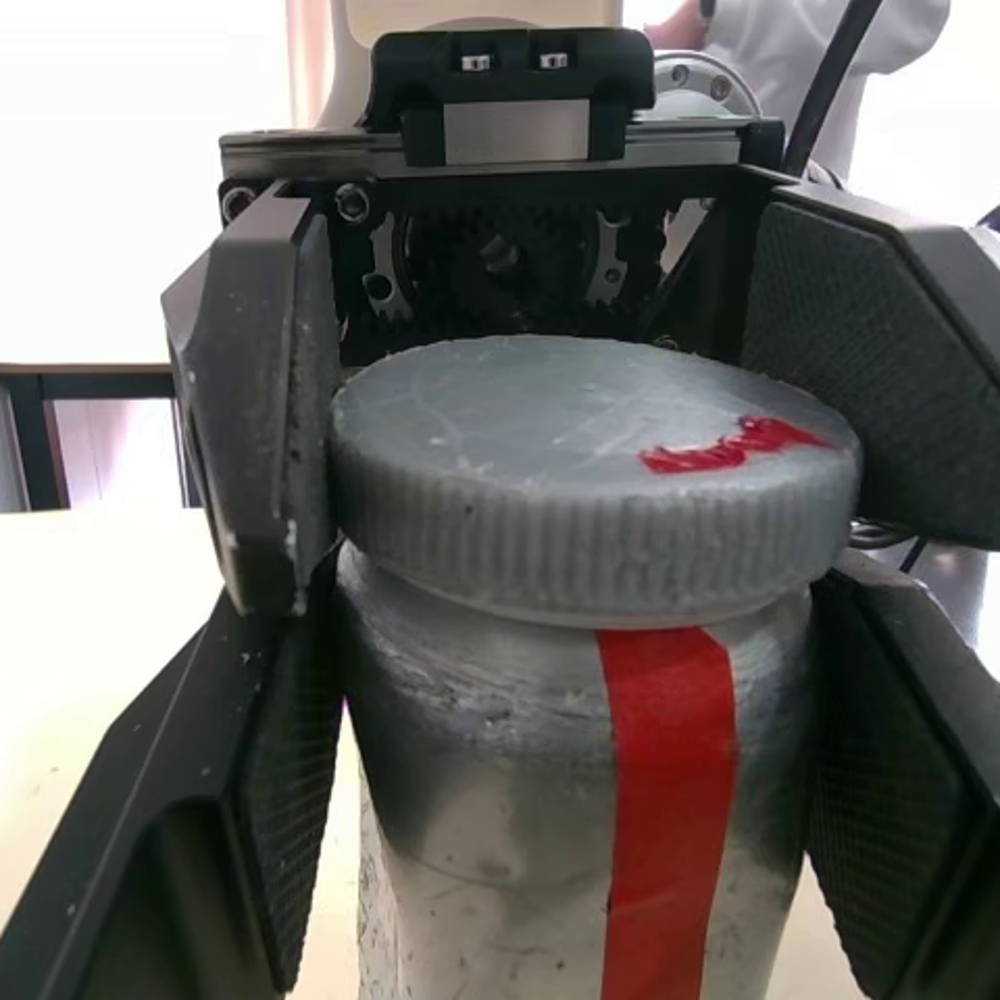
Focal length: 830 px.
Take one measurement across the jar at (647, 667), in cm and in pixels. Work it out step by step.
Actual size ≈ 4.3 cm
Opposite edges: (342, 667), (815, 667)
Apparent size = 815 - 342 = 473 px
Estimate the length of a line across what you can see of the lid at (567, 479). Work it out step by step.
Actual size ≈ 4.3 cm
Opposite edges: (332, 458), (853, 506)
Apparent size = sqrt((853 - 332)^2 + (506 - 458)^2) = 523 px
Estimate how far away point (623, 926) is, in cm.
7.2
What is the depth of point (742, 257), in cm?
10.9
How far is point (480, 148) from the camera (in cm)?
10.9
